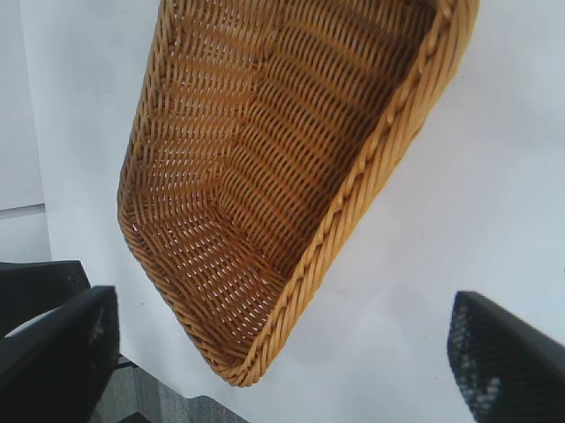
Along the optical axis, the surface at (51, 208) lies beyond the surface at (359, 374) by 33.3 centimeters.
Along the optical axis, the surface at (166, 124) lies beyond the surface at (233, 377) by 4.7 centimeters.
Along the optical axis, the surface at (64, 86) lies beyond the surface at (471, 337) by 47.4 centimeters.
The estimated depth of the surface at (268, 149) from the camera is 35.9 centimeters.
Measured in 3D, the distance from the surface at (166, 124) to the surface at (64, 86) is 33.4 centimeters.
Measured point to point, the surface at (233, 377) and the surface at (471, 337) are 20.4 centimeters apart.
